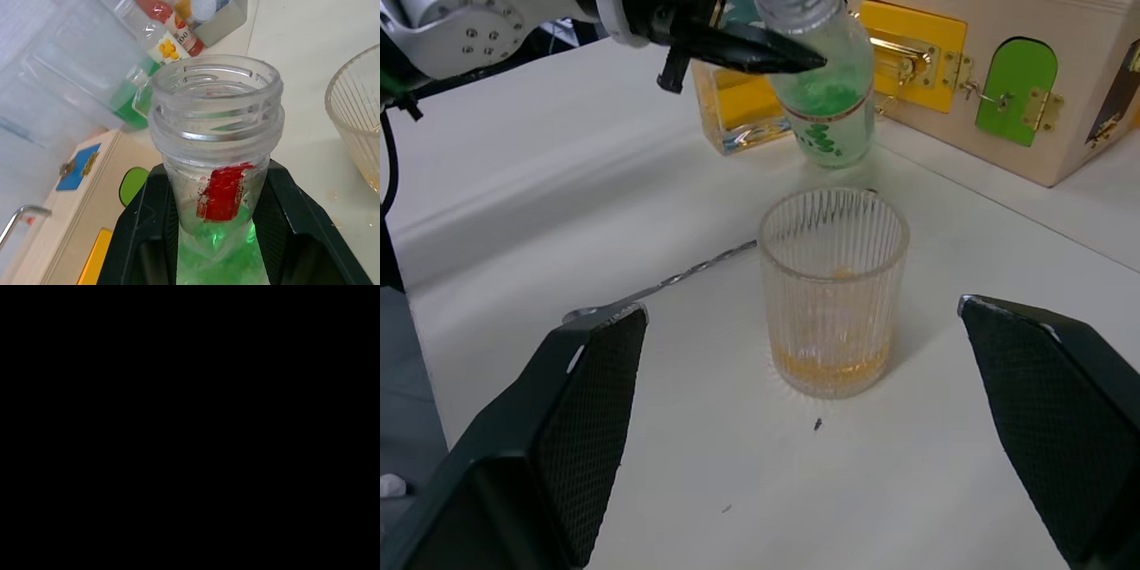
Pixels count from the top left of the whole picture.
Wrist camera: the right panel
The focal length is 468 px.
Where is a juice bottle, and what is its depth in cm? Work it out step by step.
Location: (825, 89)
Endpoints: (774, 89), (872, 72)
Size in pixels = sqrt((872 - 774)^2 + (89 - 72)^2) = 99 px
Real size: about 7.2 cm
Depth = focal length * real size / size in pixels = 468 * 7.2 / 99 = 34.0 cm
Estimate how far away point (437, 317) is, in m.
0.324
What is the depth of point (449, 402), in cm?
27.2
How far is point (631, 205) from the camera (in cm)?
40.2
